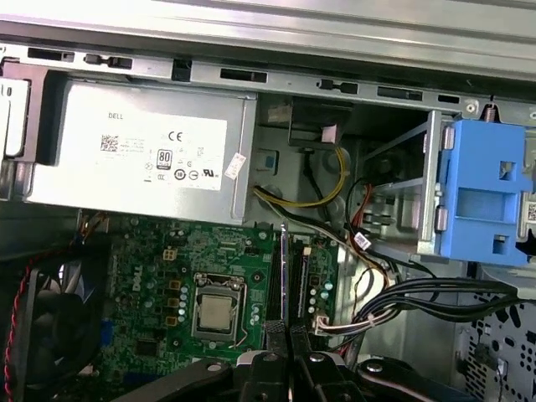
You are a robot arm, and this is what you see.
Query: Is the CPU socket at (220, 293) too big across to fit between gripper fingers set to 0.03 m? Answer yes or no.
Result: yes
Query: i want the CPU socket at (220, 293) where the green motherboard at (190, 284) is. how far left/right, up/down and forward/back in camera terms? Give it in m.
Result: 0.031 m left, then 0.009 m up, then 0.002 m forward
